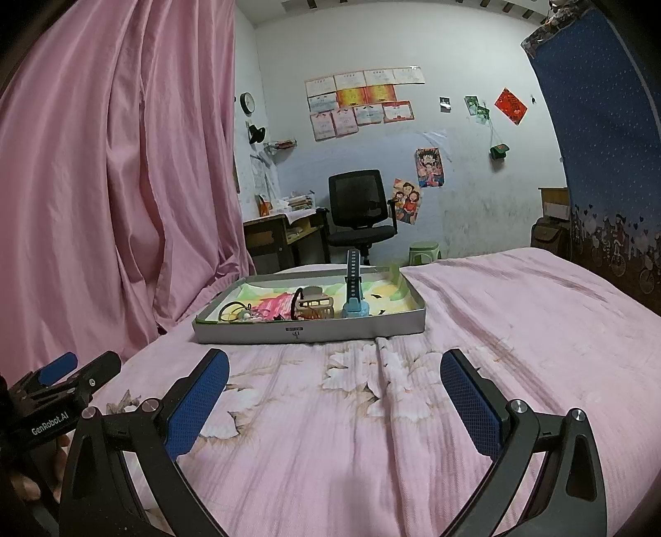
I'm wondering how far the point at column 329, row 90 is from the point at column 507, row 378. (in meters) 2.54
Is a pale wall visible? Yes.
